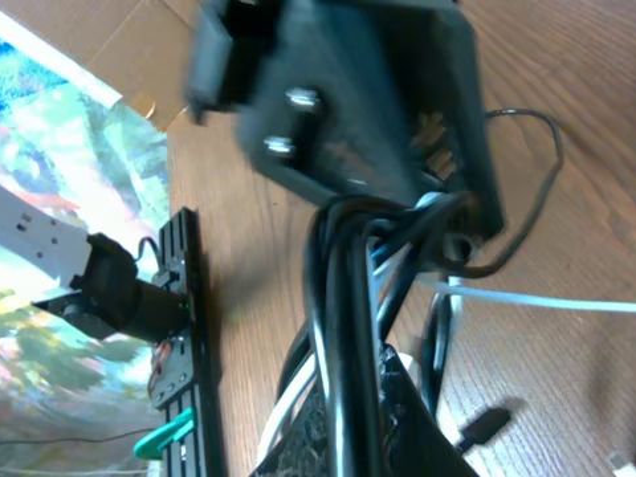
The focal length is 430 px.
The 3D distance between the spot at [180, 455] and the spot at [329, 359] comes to 434 mm.
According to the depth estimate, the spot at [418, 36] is 146 mm from the camera.
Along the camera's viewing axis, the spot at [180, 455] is 434 mm out.
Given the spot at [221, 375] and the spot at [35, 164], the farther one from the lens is the spot at [35, 164].
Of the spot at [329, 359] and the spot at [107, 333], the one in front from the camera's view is the spot at [329, 359].
